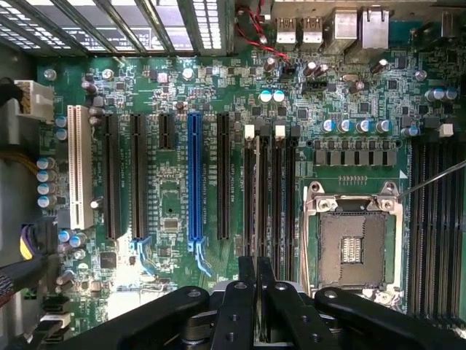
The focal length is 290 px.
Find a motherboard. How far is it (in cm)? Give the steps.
Location: (167, 182)
Opposite edges: (54, 189), (411, 166)
Size in the image = √((411 − 54)² + (189 − 166)²) = 358 px
Real size ≈ 26.6 cm
Distance = focal length × real size ÷ size in the image = 290 × 26.6 ÷ 358 = 21.5 cm
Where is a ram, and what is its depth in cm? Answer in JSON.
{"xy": [257, 195], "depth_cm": 20.5}
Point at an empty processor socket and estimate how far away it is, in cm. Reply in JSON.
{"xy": [354, 244], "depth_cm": 21.2}
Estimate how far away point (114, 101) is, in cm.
20.8
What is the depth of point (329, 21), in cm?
18.6
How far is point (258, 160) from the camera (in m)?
0.204
